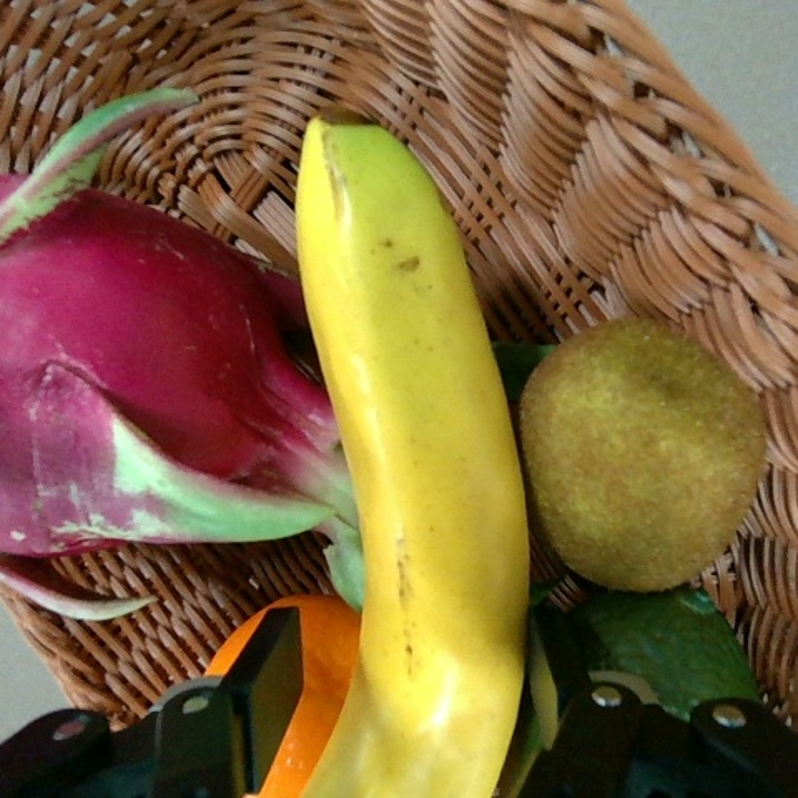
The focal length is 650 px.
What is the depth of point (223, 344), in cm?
15.3
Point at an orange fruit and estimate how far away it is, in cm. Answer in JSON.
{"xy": [323, 662], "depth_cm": 17.4}
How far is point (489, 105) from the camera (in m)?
0.16
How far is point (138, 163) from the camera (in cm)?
21.5
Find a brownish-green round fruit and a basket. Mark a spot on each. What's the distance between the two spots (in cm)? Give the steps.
Brownish-green round fruit: pixel (639, 454), depth ~ 12.9 cm
Basket: pixel (752, 250), depth ~ 12.1 cm
Offset across the image ~ 4.4 cm
Depth offset = 12.9 - 12.1 = 0.8 cm
Distance = sqrt(offset across the image**2 + depth offset**2) = sqrt(4.4**2 + 0.8**2) = 4.5 cm
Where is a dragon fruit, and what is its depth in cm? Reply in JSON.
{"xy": [122, 383], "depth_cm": 13.7}
